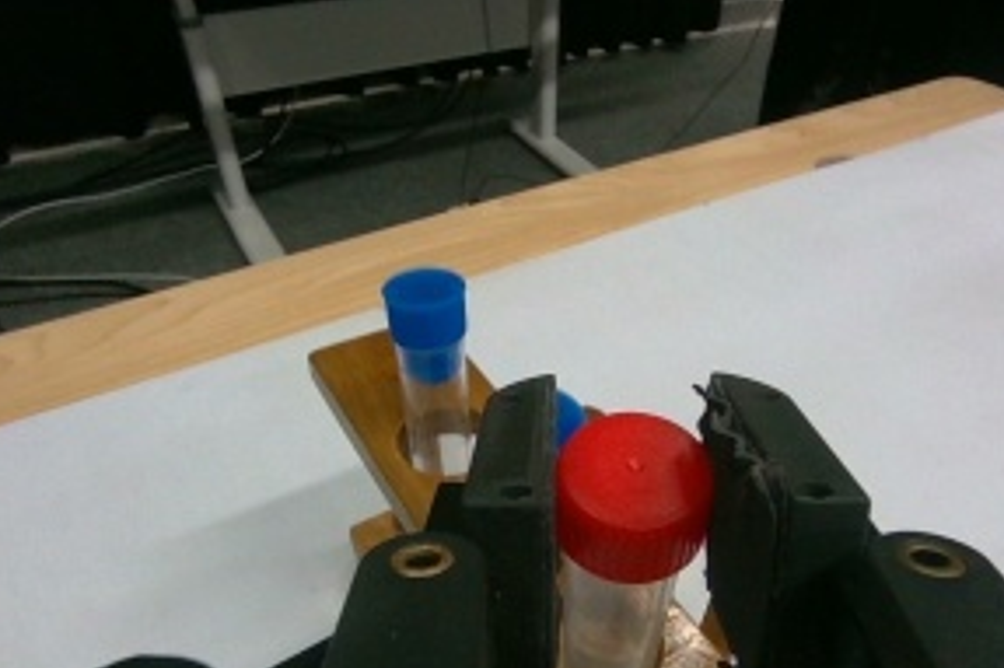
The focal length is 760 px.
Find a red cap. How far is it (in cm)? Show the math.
Pixel: (634, 477)
Endpoints: (634, 414), (634, 582)
Size in the image = 582 − 414 = 168 px
Physical size ≈ 2.1 cm
Depth = focal length × physical size / size in the image = 760 × 2.1 / 168 = 9.5 cm
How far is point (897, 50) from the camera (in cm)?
136.6
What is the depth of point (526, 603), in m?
0.078
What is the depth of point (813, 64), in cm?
146.7
